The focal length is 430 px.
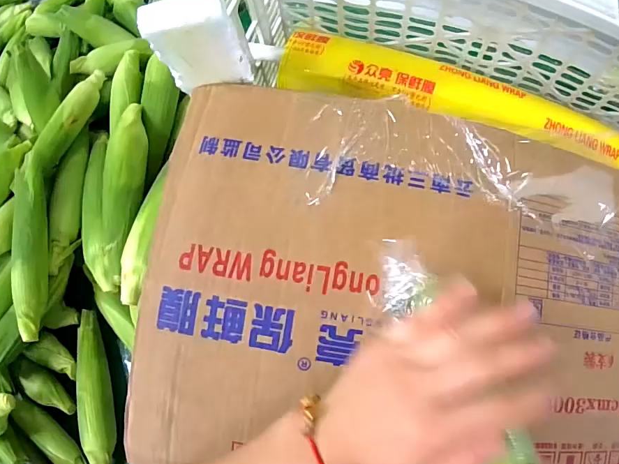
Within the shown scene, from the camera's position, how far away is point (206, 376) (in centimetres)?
31.3

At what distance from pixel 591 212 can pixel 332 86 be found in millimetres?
292

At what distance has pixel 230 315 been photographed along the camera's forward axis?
32.4 cm

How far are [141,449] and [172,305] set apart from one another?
12.0cm

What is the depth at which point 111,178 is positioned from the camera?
0.54 meters

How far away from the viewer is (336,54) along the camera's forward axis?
446 millimetres

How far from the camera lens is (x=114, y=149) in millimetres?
542

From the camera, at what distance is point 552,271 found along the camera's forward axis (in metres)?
0.32

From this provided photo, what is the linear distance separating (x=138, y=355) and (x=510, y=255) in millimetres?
315

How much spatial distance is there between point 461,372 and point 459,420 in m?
0.02

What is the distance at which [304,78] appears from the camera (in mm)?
451

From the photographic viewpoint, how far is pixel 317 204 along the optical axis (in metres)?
0.35

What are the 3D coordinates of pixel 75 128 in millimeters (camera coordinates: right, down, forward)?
(-369, -163, 582)

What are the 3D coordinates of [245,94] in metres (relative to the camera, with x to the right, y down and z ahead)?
(-0.061, -0.124, 0.375)

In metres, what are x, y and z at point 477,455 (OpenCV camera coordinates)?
(0.077, 0.107, 0.175)

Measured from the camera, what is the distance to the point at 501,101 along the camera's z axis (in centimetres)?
41.8
